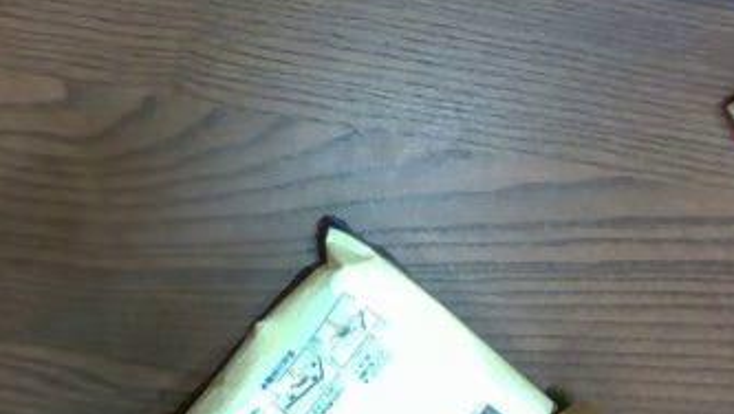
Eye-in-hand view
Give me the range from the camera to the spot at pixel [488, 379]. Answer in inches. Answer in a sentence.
Along the camera's viewing axis, the spot at pixel [488, 379] is 12.5 inches out.
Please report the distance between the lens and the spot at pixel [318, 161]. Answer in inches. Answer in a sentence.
The spot at pixel [318, 161] sits 13.1 inches from the camera.
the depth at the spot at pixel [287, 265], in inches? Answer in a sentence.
The depth of the spot at pixel [287, 265] is 13.1 inches.
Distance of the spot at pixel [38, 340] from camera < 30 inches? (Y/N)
Y
